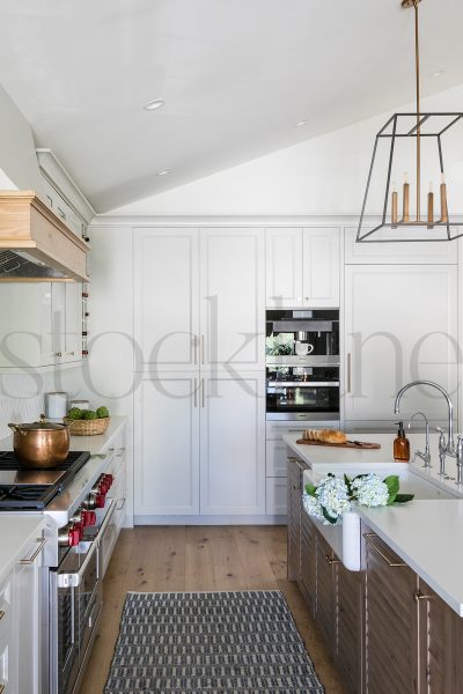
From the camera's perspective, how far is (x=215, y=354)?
4695 mm

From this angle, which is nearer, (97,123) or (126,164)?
(97,123)

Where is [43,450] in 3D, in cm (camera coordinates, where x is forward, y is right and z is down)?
(256, -80, 44)

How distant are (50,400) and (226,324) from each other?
1.43 meters

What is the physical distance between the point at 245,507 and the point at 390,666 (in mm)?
2968

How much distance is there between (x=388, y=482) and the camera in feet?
7.06

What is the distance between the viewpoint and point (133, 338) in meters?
4.68

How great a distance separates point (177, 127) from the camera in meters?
3.28

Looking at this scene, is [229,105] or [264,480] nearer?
[229,105]

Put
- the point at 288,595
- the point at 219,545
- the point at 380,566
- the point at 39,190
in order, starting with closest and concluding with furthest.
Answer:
1. the point at 380,566
2. the point at 39,190
3. the point at 288,595
4. the point at 219,545

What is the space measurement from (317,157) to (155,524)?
316cm

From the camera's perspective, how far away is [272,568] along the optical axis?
3.84 m

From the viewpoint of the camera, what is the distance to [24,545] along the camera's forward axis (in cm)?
170

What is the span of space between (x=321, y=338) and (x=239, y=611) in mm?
2275

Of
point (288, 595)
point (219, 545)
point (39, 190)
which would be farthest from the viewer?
point (219, 545)

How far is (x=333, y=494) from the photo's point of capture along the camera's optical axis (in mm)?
2119

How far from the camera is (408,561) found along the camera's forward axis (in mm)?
1579

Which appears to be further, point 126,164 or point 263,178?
point 263,178

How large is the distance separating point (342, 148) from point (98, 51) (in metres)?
2.95

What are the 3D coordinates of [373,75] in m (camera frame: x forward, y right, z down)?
(3.62, 0.85, -1.62)

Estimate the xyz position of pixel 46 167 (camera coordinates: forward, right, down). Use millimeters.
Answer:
(2957, -903, -881)

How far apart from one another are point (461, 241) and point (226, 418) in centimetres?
231

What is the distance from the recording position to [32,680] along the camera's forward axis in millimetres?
1791
